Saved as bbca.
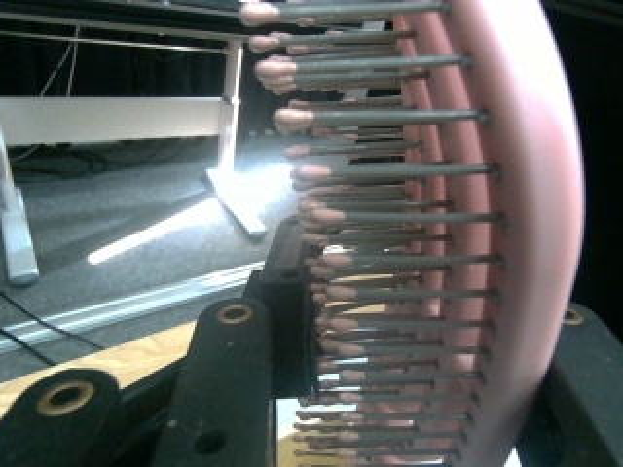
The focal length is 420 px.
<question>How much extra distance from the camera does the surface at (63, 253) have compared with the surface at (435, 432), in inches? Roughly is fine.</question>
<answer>50 in</answer>
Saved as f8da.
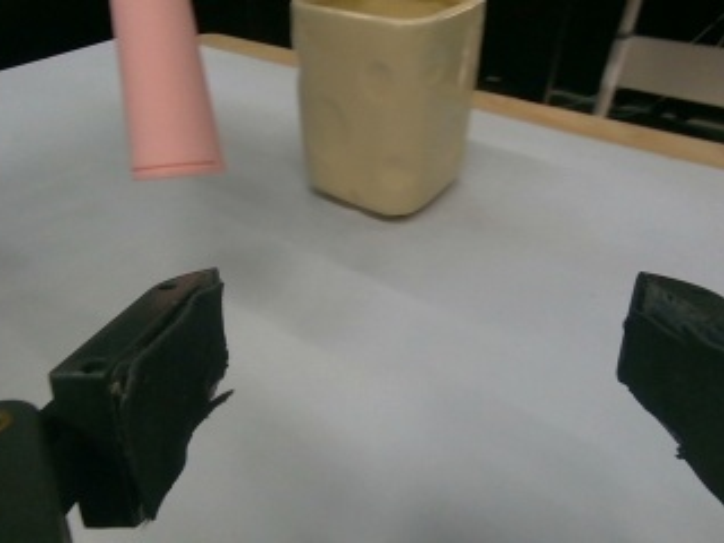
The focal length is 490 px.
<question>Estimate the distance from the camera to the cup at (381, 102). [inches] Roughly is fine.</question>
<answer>9 in</answer>
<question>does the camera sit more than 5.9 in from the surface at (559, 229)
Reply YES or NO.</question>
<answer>YES</answer>
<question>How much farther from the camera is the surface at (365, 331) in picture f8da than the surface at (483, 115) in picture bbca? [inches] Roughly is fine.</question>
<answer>7 in</answer>
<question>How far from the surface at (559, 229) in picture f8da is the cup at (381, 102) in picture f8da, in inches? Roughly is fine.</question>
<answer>5 in</answer>
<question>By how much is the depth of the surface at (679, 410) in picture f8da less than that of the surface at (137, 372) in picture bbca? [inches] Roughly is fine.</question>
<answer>12 in</answer>
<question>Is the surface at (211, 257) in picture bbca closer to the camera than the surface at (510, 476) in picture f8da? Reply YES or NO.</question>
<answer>NO</answer>
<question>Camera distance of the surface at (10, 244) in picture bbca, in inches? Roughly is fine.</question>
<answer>51 in</answer>
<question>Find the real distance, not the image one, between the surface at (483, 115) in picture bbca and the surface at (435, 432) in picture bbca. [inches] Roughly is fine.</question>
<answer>2 in</answer>
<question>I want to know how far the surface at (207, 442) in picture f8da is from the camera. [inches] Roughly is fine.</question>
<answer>7 in</answer>
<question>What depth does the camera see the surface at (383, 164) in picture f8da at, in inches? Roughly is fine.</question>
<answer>10 in</answer>
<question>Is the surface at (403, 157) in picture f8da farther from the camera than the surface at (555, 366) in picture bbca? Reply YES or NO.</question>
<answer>YES</answer>
